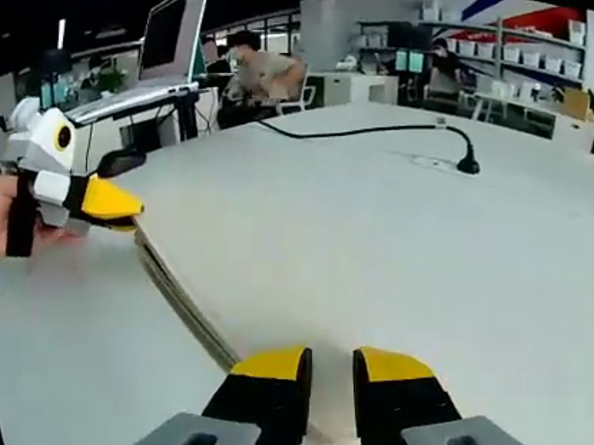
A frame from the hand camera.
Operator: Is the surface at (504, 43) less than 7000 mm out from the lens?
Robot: yes
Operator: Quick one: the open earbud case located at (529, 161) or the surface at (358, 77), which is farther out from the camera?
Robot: I can't tell, because I don't see any open earbud case.
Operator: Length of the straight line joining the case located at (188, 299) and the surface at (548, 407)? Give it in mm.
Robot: Close to 240 mm.
